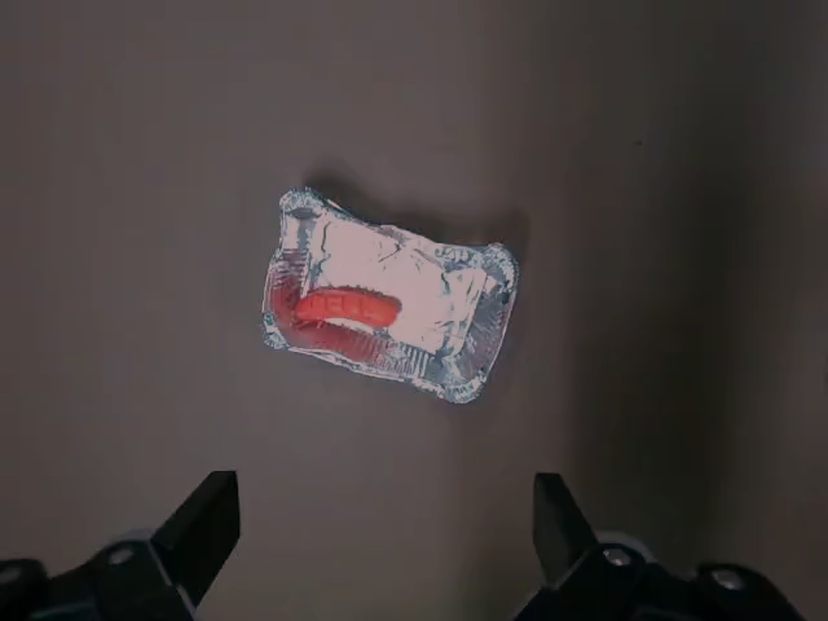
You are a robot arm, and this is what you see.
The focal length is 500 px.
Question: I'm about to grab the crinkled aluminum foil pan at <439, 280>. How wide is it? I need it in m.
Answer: 0.143

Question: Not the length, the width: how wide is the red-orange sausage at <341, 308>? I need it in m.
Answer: 0.032

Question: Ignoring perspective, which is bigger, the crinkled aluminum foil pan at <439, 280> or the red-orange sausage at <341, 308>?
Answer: crinkled aluminum foil pan

